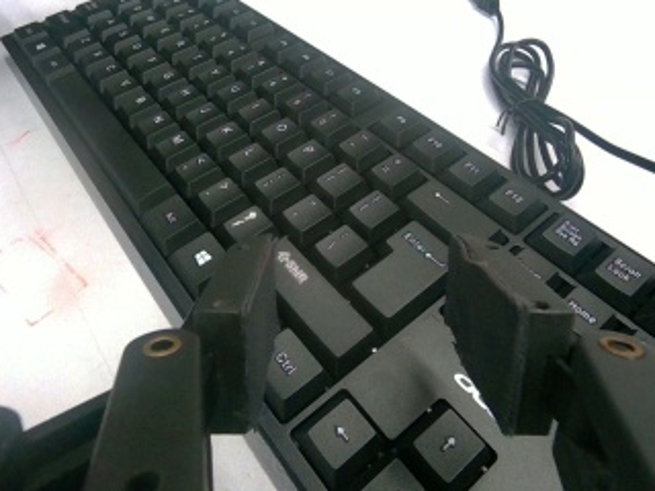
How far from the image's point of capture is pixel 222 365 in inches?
2.87

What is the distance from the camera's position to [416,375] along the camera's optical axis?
125 millimetres

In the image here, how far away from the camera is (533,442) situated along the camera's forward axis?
11.4cm

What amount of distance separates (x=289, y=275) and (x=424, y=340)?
46 mm

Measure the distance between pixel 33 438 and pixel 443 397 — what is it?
9.7 cm

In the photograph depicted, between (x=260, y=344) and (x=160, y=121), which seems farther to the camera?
(x=160, y=121)

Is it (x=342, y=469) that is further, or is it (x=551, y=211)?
(x=551, y=211)

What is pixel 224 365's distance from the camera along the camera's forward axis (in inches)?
2.87

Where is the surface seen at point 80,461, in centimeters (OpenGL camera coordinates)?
(-3.3, -2.9, -5.8)

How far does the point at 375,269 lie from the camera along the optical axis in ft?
0.468

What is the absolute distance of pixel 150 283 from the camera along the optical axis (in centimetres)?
16.7

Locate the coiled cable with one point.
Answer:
[531,113]

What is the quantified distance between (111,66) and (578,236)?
0.227m

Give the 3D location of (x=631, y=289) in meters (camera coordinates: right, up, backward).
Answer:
(0.091, -0.013, -0.134)

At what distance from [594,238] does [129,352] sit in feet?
0.466

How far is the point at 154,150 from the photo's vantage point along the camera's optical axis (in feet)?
0.610

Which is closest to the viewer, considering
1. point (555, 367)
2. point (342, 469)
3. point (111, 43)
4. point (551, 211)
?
point (555, 367)

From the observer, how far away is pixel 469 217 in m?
0.153
